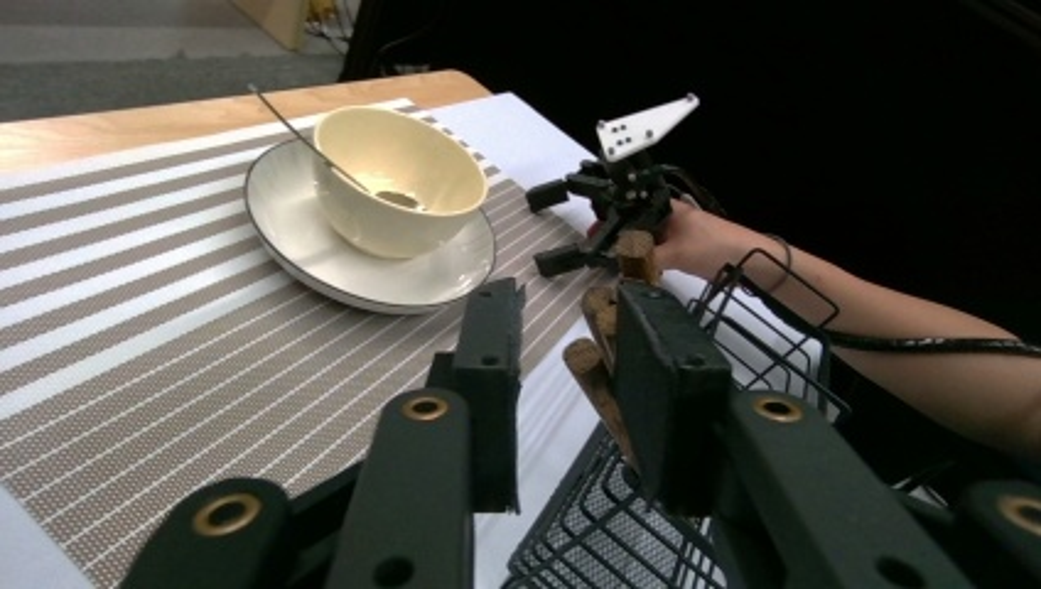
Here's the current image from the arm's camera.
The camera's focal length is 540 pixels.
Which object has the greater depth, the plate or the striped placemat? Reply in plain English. The plate, I'd say.
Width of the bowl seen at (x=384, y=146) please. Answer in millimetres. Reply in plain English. The bowl seen at (x=384, y=146): about 118 mm.
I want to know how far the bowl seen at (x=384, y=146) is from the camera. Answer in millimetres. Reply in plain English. The camera is 404 mm from the bowl seen at (x=384, y=146).
